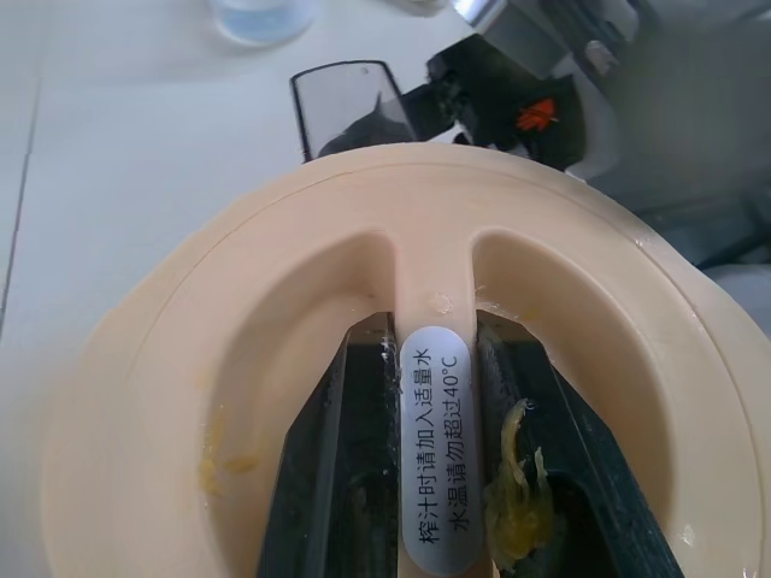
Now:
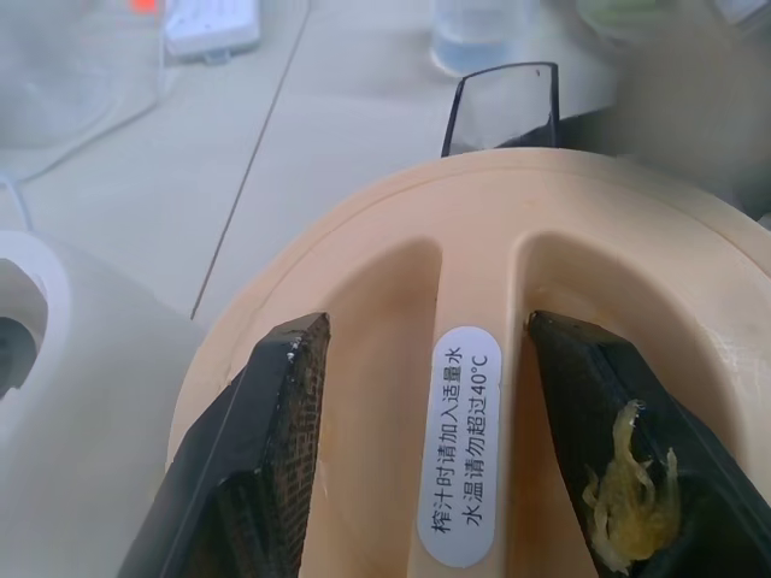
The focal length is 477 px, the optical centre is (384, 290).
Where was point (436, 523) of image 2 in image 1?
moved
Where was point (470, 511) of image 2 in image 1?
moved
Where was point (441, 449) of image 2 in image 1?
moved
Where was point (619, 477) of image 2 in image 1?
on the gripper
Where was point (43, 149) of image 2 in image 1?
out of view
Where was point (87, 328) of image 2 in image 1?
out of view
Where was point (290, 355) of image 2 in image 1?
on the gripper
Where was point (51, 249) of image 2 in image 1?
out of view
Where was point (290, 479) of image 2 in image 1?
on the gripper
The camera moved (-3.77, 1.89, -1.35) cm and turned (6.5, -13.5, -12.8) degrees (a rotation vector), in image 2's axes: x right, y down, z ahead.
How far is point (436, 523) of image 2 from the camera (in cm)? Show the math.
Same point in image 1: it moved, so can't triangulate
Depth by eye ≈ 7.7 cm
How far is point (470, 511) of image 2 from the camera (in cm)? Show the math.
Same point in image 1: it moved, so can't triangulate
Depth by eye ≈ 7.7 cm
